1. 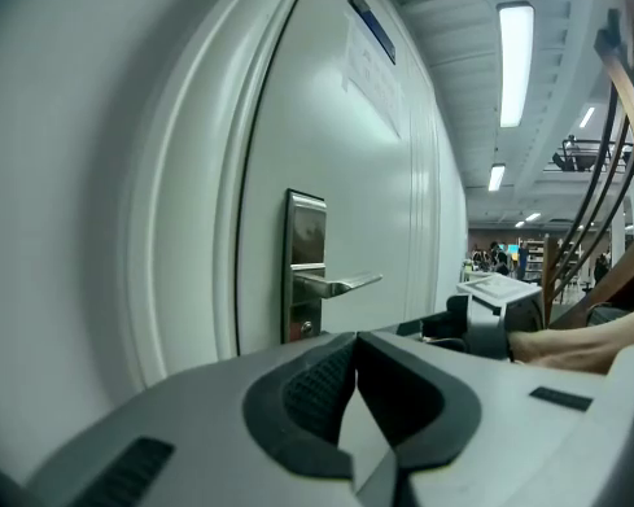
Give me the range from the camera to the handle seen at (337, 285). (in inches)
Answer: About 9.8 inches.
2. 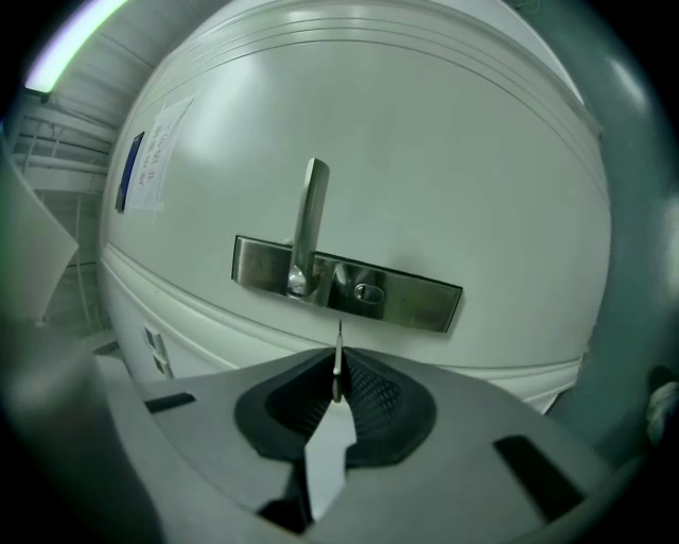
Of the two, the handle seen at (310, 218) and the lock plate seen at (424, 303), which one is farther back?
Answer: The lock plate.
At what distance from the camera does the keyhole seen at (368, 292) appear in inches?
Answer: About 7.5 inches.
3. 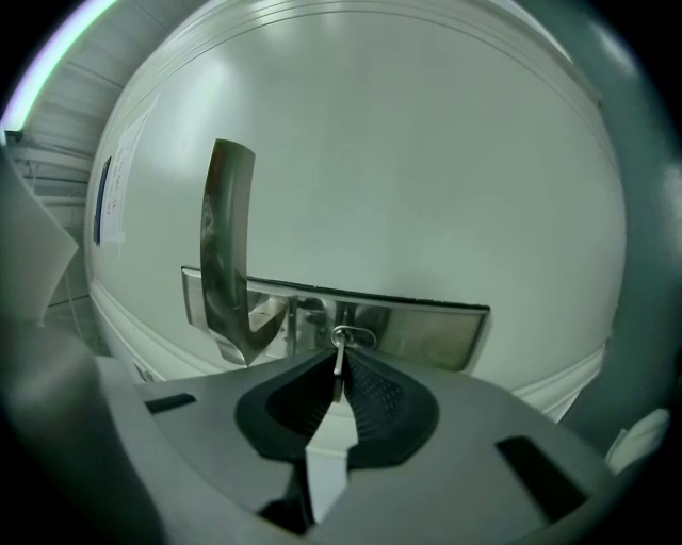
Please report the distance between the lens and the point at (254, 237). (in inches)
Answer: About 5.0 inches.
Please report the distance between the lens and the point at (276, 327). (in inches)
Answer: About 5.1 inches.
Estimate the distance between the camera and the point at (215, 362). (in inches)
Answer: About 6.2 inches.
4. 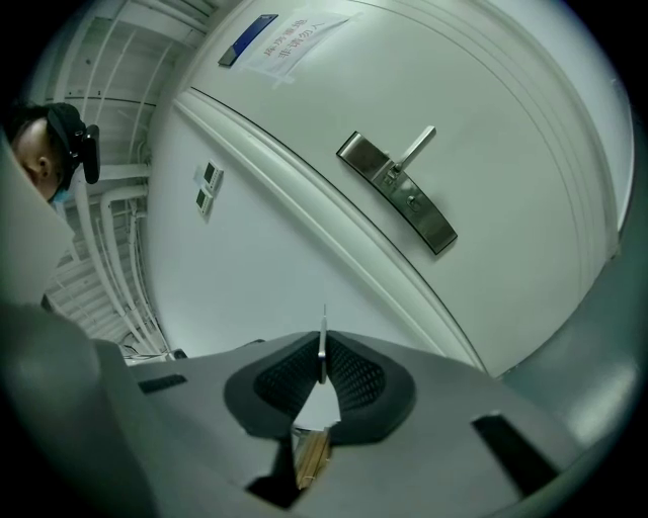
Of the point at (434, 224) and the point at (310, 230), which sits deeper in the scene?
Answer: The point at (310, 230).
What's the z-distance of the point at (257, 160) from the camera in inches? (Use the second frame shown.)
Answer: About 7.7 inches.
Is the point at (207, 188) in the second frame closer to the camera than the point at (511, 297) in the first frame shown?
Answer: No.
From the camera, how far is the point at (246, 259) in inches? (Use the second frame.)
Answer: About 8.1 inches.
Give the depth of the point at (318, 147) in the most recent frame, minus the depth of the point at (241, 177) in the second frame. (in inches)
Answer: 4.6 inches.
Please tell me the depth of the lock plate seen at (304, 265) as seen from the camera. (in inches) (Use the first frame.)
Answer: About 10.7 inches.
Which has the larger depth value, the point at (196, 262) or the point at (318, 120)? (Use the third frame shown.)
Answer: The point at (196, 262).
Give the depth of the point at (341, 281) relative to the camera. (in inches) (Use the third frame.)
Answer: About 4.9 inches.
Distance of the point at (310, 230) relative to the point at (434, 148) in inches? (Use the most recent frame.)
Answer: About 13.8 inches.
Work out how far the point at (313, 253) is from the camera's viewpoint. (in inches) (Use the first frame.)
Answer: About 11.2 inches.
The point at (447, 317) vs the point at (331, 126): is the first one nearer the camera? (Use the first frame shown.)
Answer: Yes.
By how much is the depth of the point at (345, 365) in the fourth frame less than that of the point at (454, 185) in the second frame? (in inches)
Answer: 3.7 inches.
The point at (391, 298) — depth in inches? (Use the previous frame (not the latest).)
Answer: About 4.7 inches.
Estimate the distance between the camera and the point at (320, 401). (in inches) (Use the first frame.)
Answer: About 3.1 inches.
